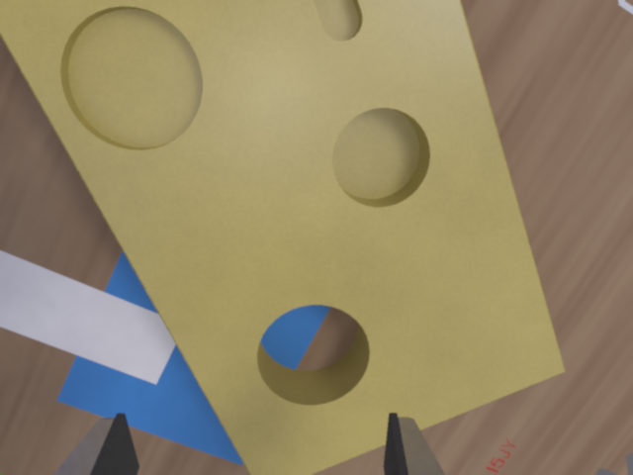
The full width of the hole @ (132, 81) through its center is 2.8 cm.
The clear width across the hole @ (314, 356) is 2.8 cm.
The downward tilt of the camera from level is 72°.
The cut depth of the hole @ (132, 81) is 0.4 cm.
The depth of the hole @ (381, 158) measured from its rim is 0.8 cm.
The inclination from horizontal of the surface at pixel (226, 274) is 0°.
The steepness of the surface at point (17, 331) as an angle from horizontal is 0°.
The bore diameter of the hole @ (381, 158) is 2.2 cm.
